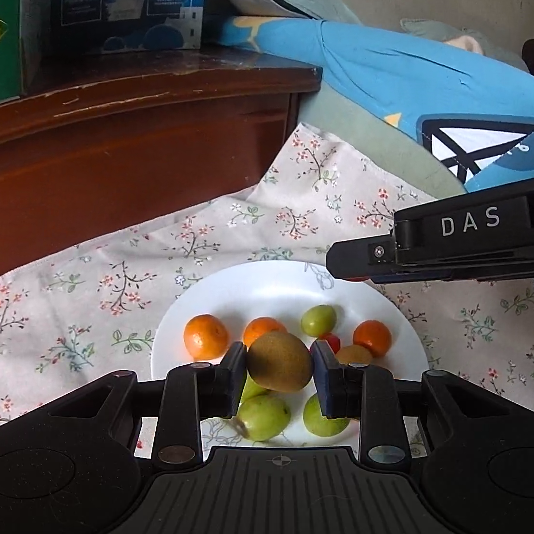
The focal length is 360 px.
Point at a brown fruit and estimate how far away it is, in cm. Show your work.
Position in the image: (280, 364)
Edge pixels: (279, 331), (279, 391)
Size in pixels = 391 - 331 = 60 px
True size ≈ 2.5 cm
Distance from the camera = focal length · true size / size in pixels = 360 · 2.5 / 60 = 15.0 cm
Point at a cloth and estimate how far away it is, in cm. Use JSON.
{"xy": [64, 320], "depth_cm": 25.6}
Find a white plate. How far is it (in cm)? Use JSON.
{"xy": [282, 290], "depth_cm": 31.3}
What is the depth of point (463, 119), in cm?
26.6
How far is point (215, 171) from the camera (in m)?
0.379
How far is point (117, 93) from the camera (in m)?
0.243
